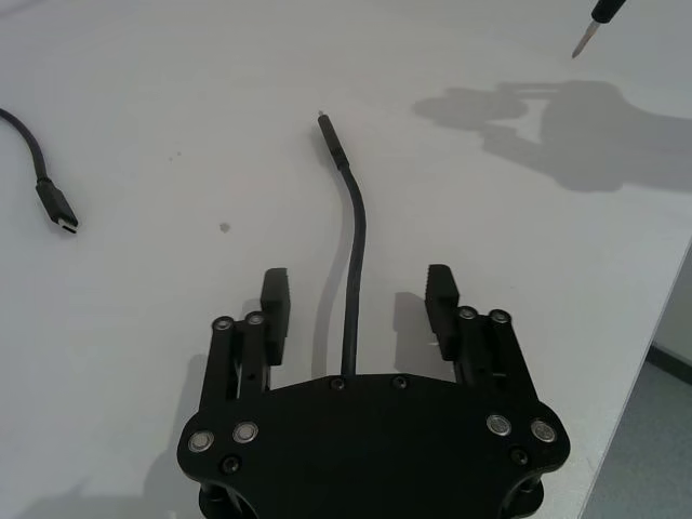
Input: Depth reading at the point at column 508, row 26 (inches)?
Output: 12.0 in
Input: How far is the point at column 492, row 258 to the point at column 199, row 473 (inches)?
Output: 5.8 in
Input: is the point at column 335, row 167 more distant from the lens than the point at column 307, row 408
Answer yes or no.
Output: Yes
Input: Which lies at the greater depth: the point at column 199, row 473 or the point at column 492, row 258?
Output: The point at column 492, row 258
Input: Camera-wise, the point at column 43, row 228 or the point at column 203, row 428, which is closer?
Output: The point at column 203, row 428
